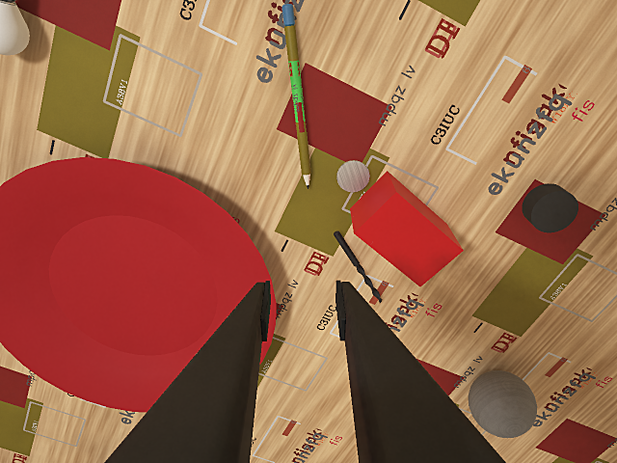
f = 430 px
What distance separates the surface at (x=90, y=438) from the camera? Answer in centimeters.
Roughly 46.4 cm from the viewpoint.

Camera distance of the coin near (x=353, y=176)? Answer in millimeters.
Approximately 321 mm.

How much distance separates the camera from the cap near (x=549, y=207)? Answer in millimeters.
Around 313 mm.

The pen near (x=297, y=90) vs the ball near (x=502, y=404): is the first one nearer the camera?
yes

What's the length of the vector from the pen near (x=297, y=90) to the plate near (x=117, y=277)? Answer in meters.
0.220 m or so.

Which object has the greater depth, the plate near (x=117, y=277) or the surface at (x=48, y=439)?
That's the surface at (x=48, y=439).

